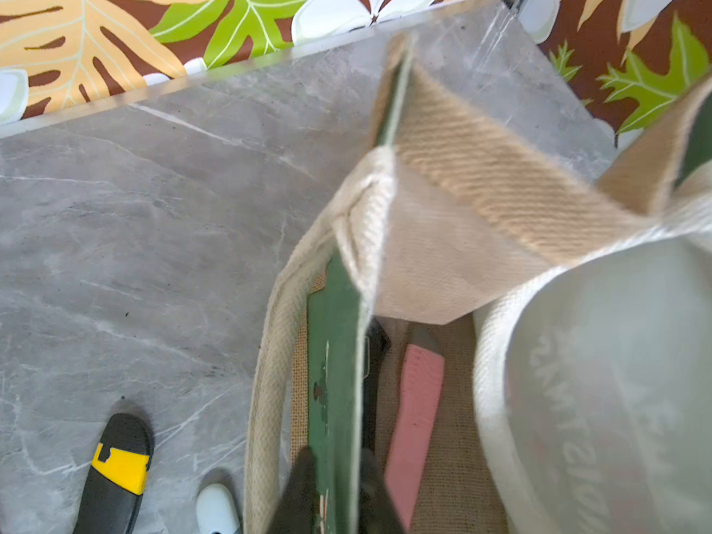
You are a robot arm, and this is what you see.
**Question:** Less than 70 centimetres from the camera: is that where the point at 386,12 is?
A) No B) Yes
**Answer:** B

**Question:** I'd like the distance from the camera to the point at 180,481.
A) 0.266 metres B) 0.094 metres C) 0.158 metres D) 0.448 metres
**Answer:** A

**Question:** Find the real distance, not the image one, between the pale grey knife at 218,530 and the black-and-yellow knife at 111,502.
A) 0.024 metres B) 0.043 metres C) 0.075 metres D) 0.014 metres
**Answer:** C

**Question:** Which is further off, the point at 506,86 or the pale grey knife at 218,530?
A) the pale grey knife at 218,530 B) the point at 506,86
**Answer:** B

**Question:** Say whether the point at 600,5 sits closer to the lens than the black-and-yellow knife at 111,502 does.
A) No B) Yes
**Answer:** A

